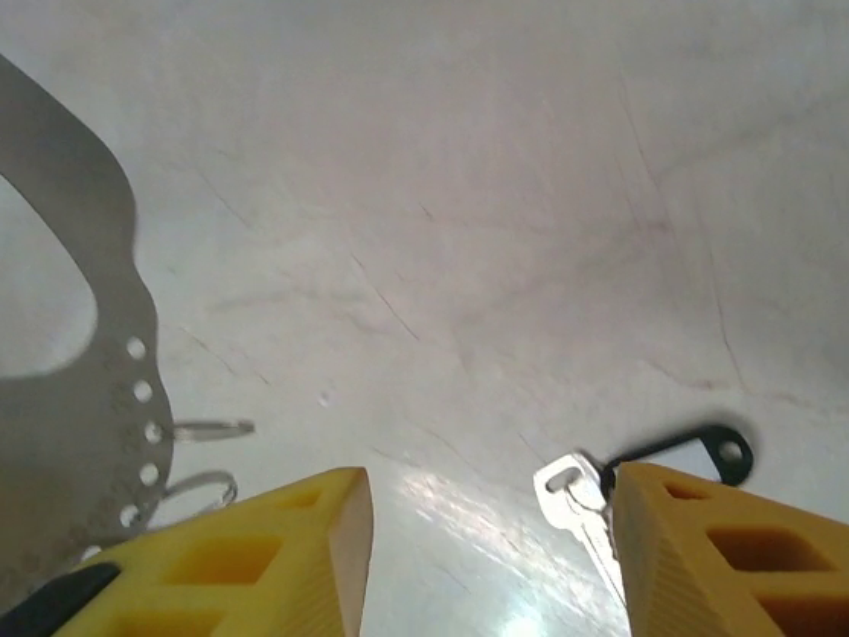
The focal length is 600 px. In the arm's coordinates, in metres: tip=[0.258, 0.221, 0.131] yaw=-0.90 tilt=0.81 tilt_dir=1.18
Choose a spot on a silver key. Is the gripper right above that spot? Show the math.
Silver key: pixel (567, 483)
Where the gripper would land: (654, 452)
Gap right in the picture ≈ -0.030 m
Gap up in the picture ≈ -0.011 m
Picture right, in the arm's axes = (cos(yaw), sin(yaw)) = (cos(-0.90), sin(-0.90)) = (0.622, -0.783)
Picture up, in the arm's axes = (-sin(yaw), cos(yaw)) = (0.783, 0.622)
Move = gap right * picture right + gap up * picture up = -0.030 * (0.622, -0.783) + (-0.011) * (0.783, 0.622) = (-0.027, 0.017) m
Target = tip + move = (0.258, 0.221) + (-0.027, 0.017) = (0.231, 0.238) m
Length of the move = sqrt((-0.027)^2 + 0.017^2) = 0.032 m
Lined up (within 0.02 m)? 0.032 >= 0.02, so no
